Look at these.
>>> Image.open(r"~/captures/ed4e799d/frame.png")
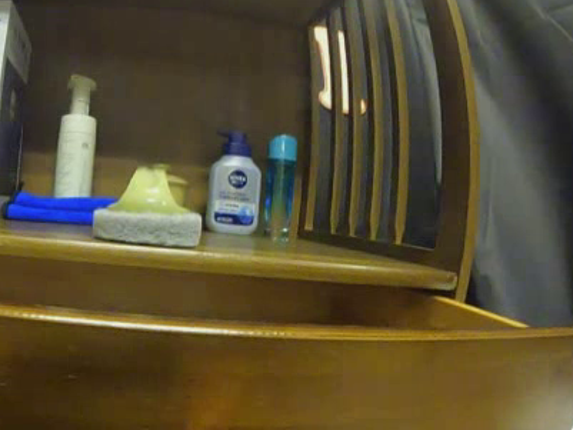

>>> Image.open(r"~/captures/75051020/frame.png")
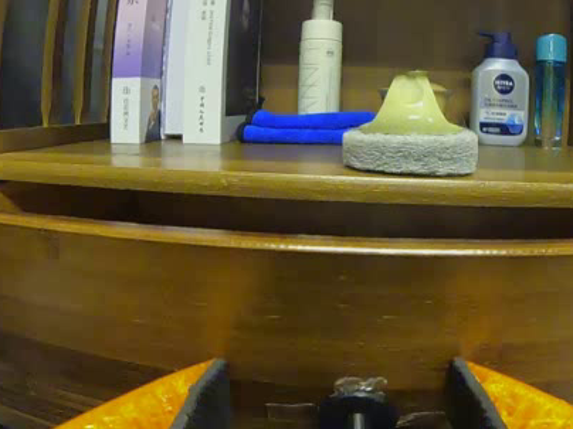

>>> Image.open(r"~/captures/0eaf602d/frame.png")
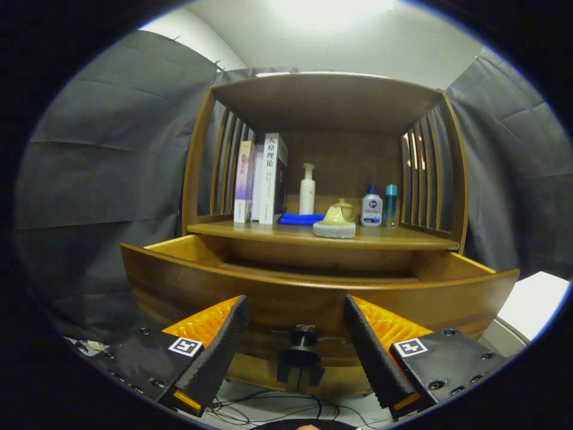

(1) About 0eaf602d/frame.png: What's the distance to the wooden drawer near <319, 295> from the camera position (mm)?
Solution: Approx. 143 mm.
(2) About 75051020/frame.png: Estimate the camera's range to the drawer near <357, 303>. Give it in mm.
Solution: Approx. 139 mm.
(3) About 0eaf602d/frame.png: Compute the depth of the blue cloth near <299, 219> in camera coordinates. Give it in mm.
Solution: Approx. 501 mm.
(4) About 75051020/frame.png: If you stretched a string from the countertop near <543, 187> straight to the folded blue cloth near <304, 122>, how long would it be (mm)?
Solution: Approx. 237 mm.
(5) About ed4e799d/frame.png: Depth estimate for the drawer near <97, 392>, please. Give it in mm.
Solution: Approx. 121 mm.
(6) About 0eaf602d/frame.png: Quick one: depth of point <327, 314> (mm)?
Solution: Approx. 142 mm.
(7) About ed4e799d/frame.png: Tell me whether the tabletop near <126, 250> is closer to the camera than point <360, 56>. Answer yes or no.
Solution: Yes.
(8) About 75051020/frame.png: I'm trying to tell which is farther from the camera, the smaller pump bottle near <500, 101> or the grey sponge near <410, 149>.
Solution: The smaller pump bottle.
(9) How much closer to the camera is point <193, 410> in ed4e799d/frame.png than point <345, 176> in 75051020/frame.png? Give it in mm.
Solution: 97 mm.
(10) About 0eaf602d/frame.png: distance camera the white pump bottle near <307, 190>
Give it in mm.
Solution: Approx. 555 mm.
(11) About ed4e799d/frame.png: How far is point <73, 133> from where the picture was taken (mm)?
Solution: Approx. 485 mm.
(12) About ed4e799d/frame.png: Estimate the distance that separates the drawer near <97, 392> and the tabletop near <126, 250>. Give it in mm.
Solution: Approx. 166 mm.
